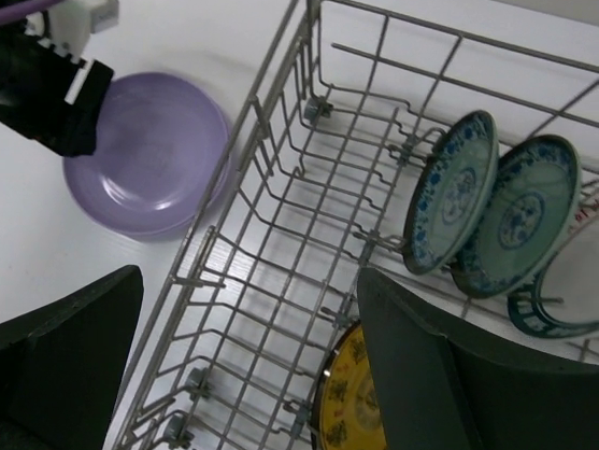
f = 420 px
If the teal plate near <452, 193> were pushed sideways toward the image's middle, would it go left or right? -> left
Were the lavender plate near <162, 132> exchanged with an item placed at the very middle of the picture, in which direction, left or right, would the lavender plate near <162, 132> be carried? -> right
